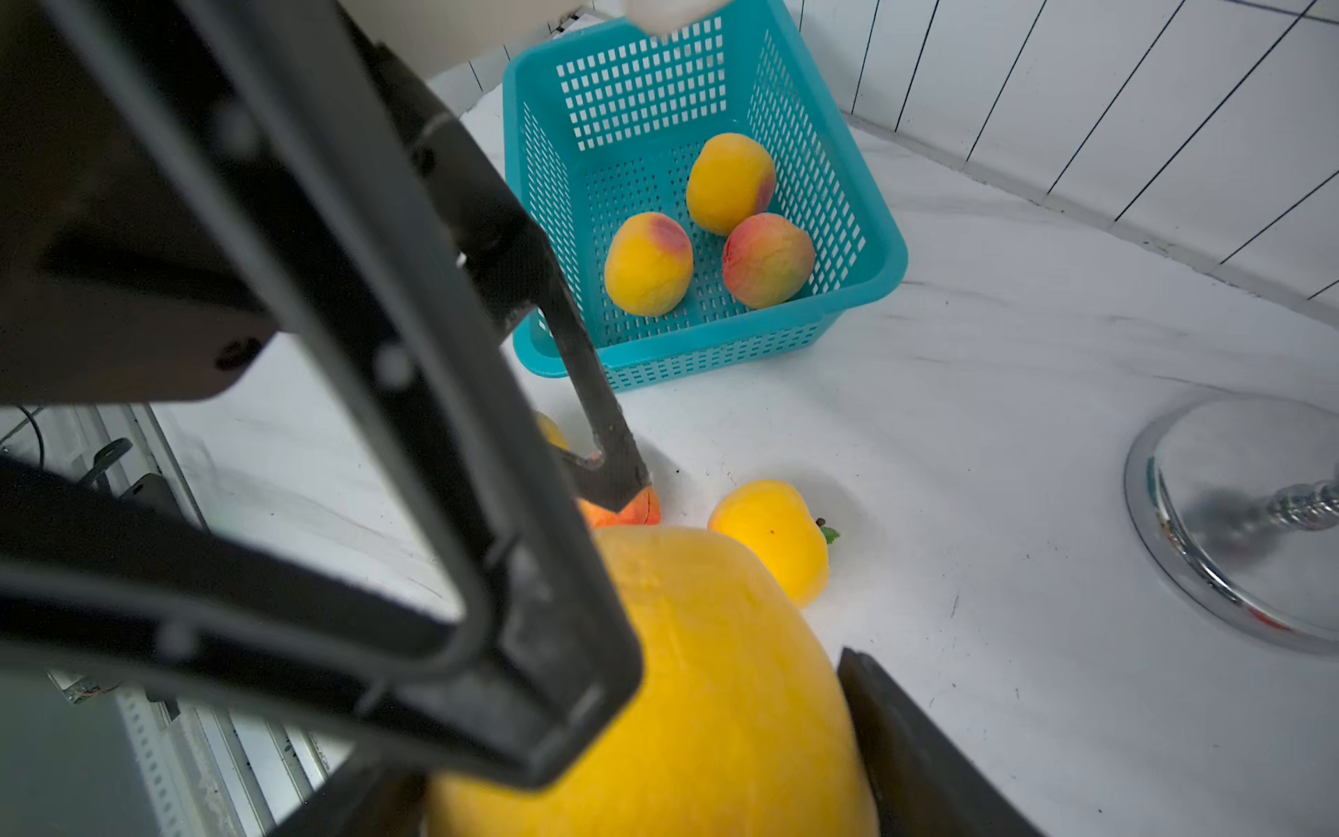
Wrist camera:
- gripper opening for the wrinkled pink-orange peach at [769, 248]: 69 mm.
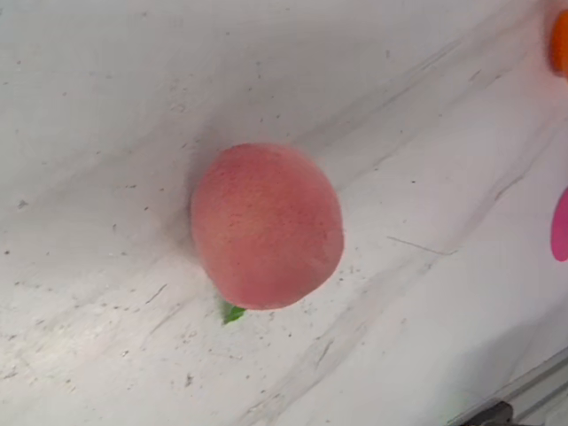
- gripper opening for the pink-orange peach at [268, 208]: 68 mm.
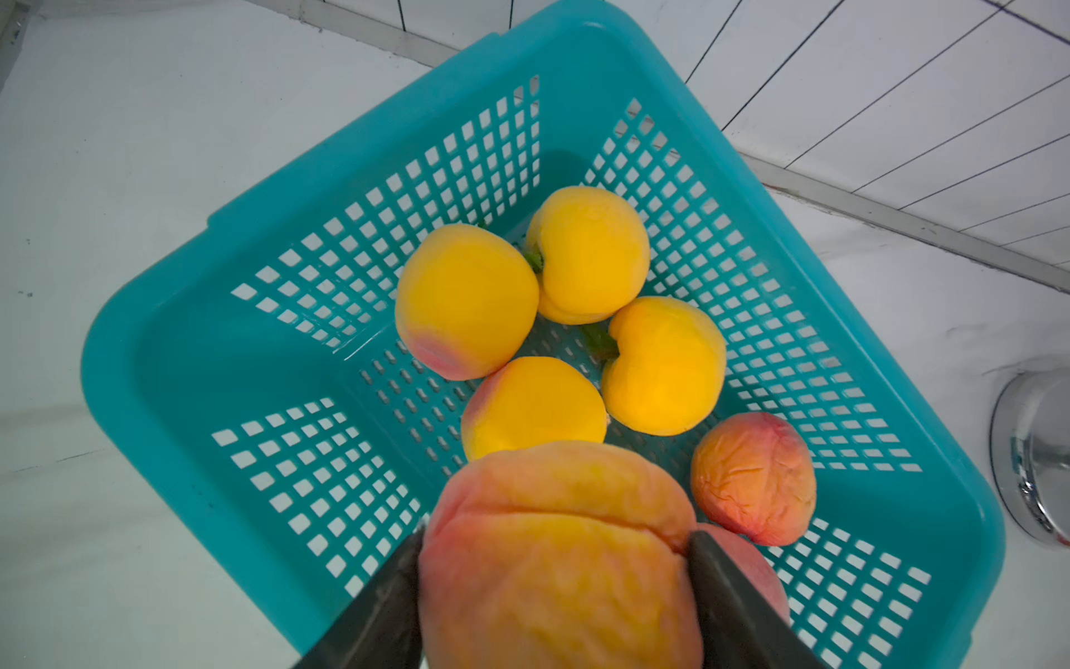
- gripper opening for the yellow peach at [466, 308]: 67 mm.
